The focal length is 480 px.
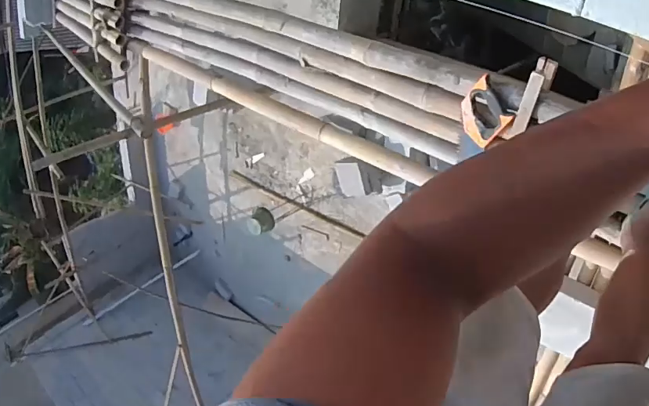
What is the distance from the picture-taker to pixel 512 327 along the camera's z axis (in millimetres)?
598

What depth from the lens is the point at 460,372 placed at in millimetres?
536

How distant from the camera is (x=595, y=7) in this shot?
0.542 m

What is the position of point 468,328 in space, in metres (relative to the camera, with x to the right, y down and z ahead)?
(0.177, 0.162, 0.583)

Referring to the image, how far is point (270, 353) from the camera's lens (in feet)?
0.709

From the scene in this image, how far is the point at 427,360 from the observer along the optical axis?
0.222m

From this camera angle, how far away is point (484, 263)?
245mm

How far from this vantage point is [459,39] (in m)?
5.373

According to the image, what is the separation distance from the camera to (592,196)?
0.776 feet

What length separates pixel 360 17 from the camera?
8.233 ft

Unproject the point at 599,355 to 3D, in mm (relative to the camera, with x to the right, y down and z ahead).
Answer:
(375, 227, 578)
